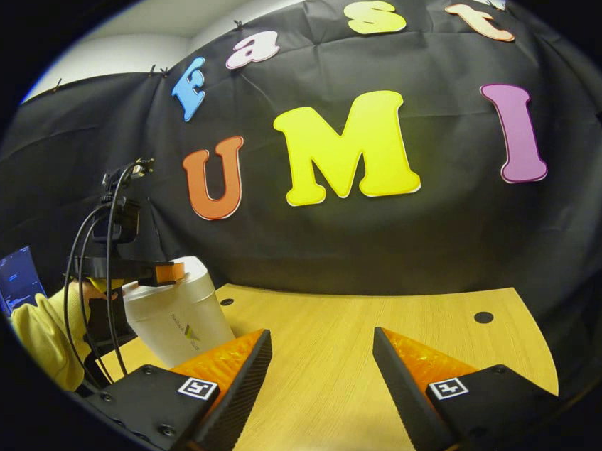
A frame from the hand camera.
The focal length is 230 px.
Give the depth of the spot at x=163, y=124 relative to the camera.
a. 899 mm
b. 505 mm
a.
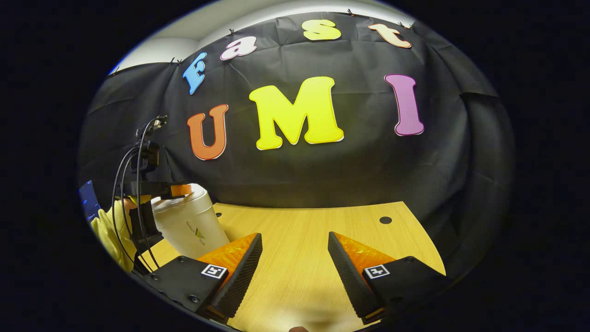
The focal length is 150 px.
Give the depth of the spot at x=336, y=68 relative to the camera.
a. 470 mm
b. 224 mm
a.
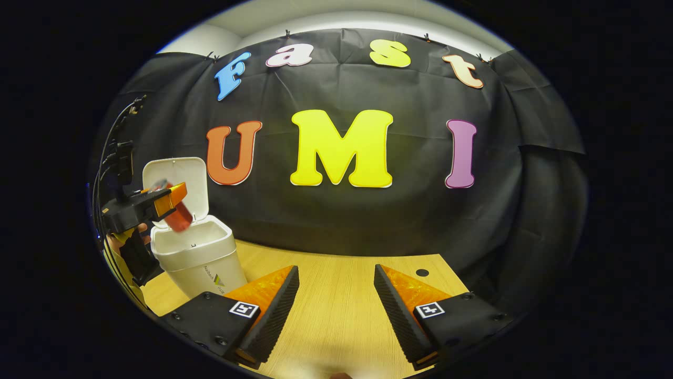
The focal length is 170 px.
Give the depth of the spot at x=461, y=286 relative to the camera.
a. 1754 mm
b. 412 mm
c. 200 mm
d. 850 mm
b.
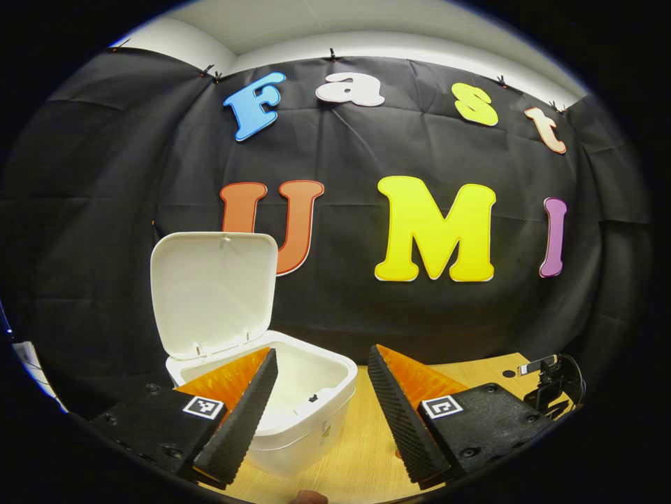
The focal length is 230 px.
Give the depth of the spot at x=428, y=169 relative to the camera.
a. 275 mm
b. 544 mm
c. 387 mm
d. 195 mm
b.
